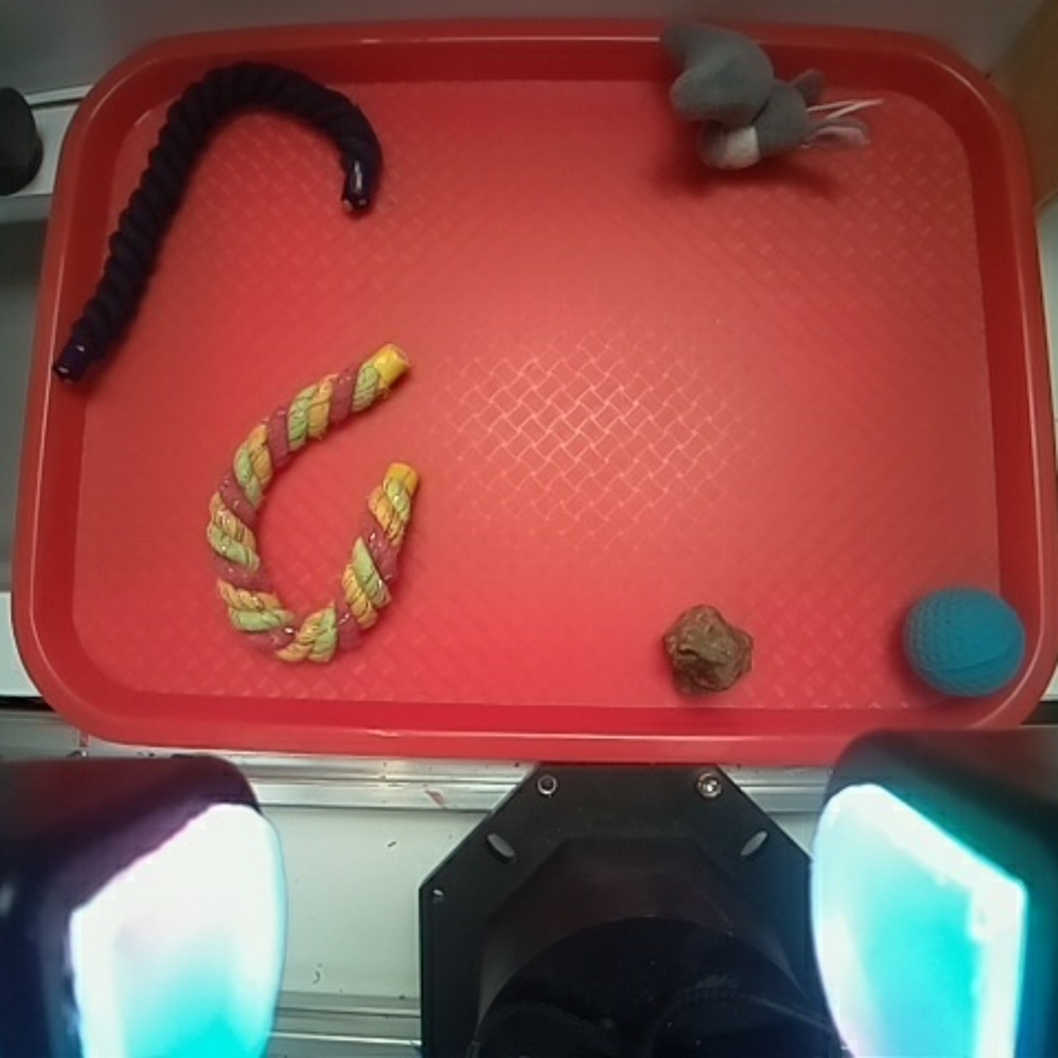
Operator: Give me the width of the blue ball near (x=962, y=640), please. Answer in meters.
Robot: Just about 0.043 m.
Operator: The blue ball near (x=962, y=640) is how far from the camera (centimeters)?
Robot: Estimated at 25.8 cm.
